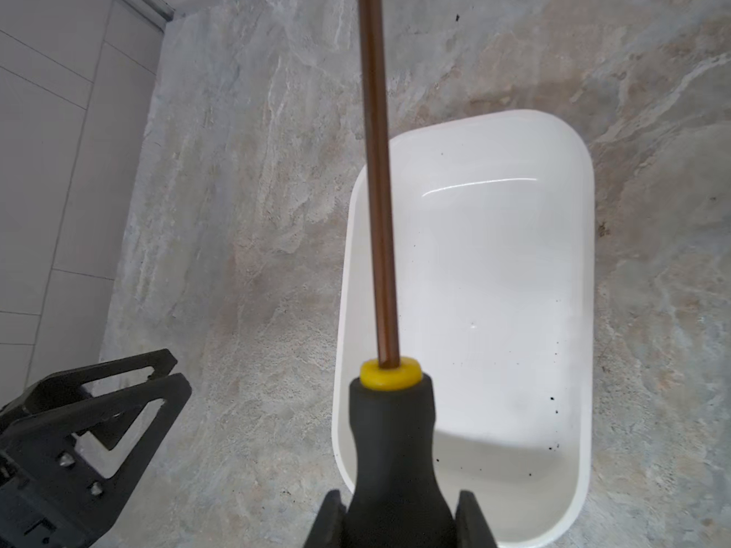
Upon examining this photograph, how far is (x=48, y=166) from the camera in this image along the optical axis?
0.580 m

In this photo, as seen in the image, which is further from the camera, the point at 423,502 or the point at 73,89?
the point at 73,89

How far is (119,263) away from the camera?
613 millimetres

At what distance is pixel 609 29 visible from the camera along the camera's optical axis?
26.5 cm

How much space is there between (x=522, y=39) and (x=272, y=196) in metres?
0.302

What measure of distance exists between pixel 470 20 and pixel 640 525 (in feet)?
1.319

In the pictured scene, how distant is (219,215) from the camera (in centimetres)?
50.4

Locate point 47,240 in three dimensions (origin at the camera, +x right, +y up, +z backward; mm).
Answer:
(-426, 42, -580)

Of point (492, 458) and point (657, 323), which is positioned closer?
point (657, 323)

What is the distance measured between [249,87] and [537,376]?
0.475 m

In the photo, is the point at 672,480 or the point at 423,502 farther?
the point at 672,480

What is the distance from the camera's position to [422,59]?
371 millimetres

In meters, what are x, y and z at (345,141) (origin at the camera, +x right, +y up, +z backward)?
(-0.018, 0.131, -0.408)

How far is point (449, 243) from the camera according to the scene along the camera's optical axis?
311 millimetres

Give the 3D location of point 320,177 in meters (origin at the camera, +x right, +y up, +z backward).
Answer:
(-0.045, 0.098, -0.420)

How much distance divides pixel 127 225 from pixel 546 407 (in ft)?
2.040

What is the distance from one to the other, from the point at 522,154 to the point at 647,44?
0.118m

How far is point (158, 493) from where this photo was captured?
47.2 centimetres

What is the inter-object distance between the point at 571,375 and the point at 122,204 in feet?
2.221

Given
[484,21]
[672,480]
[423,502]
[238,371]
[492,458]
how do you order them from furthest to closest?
1. [238,371]
2. [484,21]
3. [492,458]
4. [672,480]
5. [423,502]

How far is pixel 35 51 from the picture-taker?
0.565m

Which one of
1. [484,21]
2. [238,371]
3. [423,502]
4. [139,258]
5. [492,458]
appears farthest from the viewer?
[139,258]

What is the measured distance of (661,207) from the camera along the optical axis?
226 mm
